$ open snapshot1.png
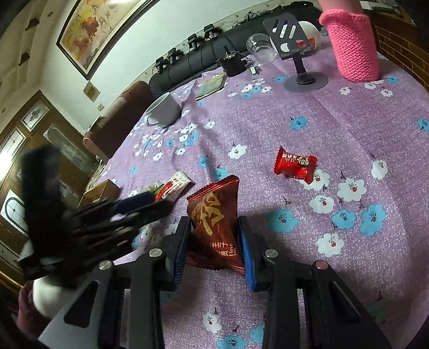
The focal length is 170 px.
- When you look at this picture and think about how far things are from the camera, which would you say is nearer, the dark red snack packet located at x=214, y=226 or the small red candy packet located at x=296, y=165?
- It's the dark red snack packet.
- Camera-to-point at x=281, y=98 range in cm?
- About 22.8 centimetres.
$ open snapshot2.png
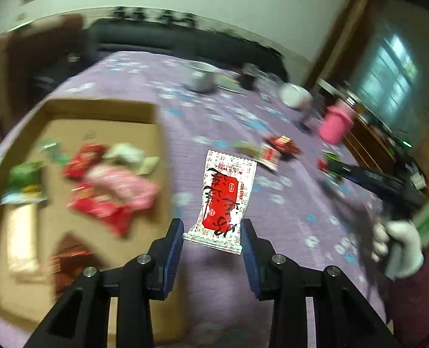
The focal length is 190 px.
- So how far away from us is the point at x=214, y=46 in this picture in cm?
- Somewhere near 123.0 centimetres.
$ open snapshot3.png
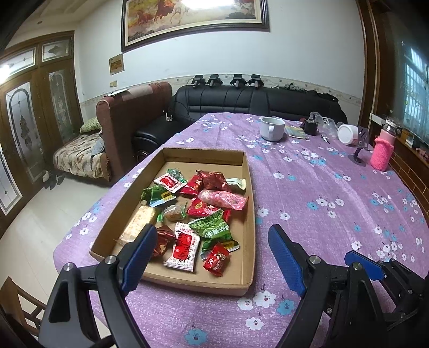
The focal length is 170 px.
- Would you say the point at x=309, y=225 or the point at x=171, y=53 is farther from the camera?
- The point at x=171, y=53 is farther.
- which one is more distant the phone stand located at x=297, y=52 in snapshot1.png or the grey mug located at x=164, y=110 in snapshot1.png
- the grey mug
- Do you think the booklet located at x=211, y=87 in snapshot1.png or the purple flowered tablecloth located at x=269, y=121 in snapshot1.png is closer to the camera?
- The purple flowered tablecloth, by the look of it.
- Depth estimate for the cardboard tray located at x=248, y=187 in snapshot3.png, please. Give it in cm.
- Somewhere near 27.5 centimetres.
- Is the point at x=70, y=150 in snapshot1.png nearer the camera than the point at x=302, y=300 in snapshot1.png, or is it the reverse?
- Pretty sure it's the point at x=302, y=300 in snapshot1.png.
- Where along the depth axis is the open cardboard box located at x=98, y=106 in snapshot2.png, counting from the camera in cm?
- I'd say 23.4 centimetres.
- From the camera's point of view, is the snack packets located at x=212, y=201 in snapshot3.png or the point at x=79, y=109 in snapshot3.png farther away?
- Farther: the point at x=79, y=109 in snapshot3.png
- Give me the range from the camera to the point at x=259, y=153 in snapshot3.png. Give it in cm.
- It's roughly 43.2 centimetres from the lens.
